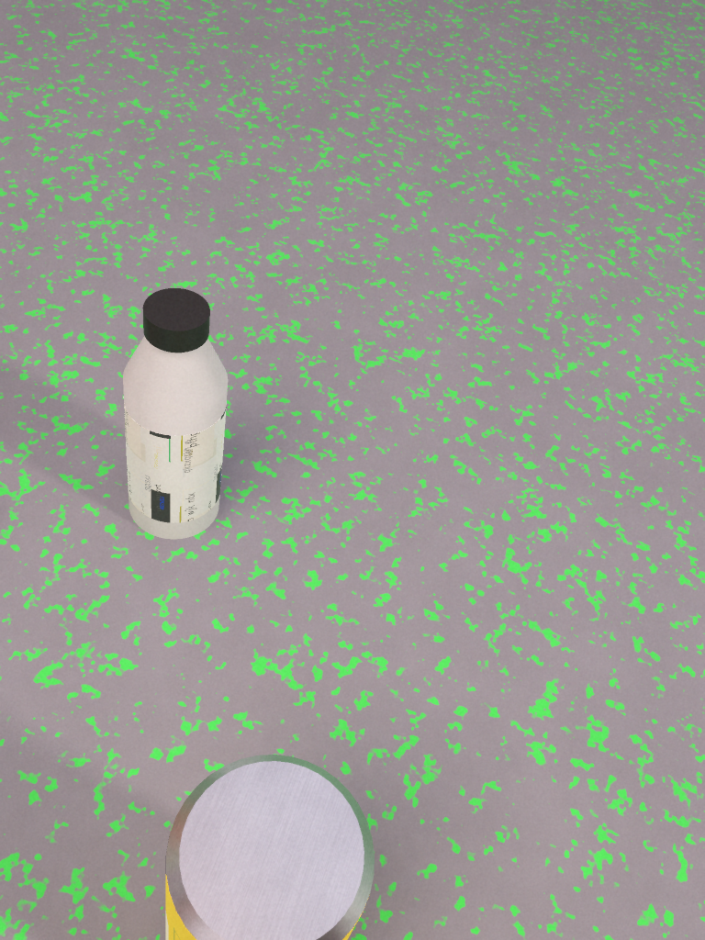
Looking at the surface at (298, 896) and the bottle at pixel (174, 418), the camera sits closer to the surface at (298, 896).
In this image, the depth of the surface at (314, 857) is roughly 0.288 m.
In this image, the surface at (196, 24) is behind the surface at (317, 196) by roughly 0.166 m.
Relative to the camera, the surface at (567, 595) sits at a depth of 0.522 m.
